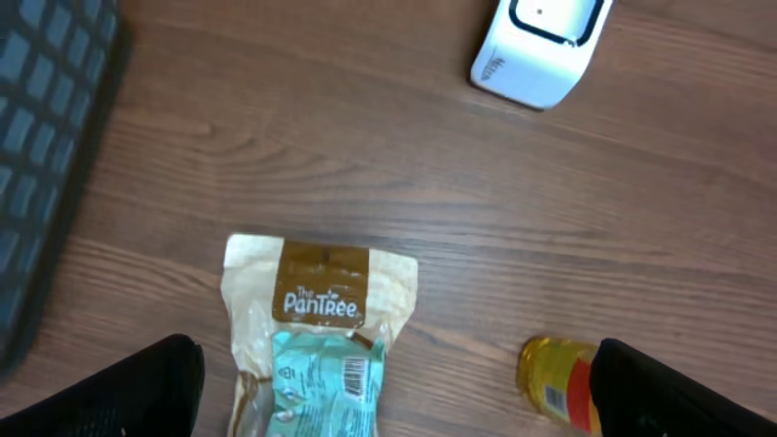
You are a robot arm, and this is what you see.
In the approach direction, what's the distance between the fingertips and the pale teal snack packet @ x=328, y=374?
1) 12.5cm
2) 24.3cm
1) 12.5cm

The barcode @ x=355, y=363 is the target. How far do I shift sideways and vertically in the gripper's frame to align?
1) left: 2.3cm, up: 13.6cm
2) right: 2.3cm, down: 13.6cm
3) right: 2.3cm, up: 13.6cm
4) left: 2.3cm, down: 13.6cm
4) left: 2.3cm, down: 13.6cm

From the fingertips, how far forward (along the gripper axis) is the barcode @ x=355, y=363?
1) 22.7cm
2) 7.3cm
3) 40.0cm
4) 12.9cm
4) 12.9cm

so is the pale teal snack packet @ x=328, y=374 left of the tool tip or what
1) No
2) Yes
2) Yes

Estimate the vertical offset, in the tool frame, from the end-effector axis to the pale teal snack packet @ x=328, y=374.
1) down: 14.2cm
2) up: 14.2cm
1) down: 14.2cm

